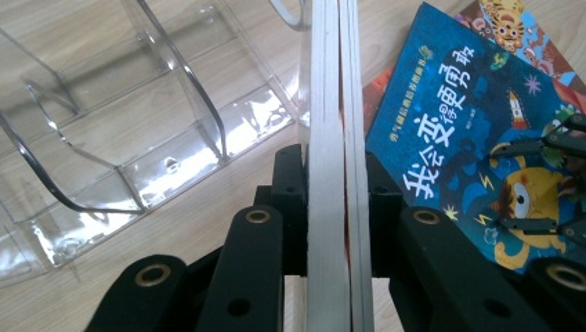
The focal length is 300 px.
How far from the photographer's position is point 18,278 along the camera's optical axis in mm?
229

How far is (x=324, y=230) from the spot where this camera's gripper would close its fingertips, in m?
0.04

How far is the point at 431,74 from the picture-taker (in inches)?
11.58

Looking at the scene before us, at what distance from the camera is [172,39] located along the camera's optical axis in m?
0.28

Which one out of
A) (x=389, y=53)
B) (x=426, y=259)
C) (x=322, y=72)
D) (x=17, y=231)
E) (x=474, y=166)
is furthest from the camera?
(x=389, y=53)

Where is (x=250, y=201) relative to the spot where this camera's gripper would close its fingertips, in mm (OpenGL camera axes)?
(-48, -24, -159)

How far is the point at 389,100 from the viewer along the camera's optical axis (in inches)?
11.07

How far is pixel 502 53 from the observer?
315 millimetres

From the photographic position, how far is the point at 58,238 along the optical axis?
0.783ft

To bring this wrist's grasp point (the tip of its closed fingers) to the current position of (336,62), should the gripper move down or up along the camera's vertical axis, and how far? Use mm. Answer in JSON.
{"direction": "up", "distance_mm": 40}

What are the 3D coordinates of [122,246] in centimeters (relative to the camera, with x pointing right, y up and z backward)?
(-14.1, -6.7, -24.7)

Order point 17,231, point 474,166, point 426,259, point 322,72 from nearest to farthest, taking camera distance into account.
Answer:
point 426,259 < point 322,72 < point 17,231 < point 474,166

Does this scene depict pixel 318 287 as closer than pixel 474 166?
Yes

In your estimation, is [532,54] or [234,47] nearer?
[234,47]

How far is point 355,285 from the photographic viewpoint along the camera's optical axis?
0.244 ft

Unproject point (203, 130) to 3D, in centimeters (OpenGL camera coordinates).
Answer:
(-8.1, 3.2, -27.2)

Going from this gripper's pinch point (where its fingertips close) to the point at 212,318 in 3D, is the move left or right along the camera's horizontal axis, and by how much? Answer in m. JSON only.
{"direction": "left", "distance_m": 0.022}

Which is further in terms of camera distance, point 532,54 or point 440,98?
point 532,54

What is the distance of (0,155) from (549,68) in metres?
0.54

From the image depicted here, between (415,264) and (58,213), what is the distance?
11.00 inches

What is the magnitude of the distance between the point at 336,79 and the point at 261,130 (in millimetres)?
195

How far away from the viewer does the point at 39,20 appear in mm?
259

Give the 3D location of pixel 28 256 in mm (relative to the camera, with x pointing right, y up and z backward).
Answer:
(-206, -71, -232)

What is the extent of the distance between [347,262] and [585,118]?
0.29 meters

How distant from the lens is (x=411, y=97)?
0.29m

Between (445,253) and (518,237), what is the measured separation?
298 millimetres

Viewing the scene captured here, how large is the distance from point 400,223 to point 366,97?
0.750 feet
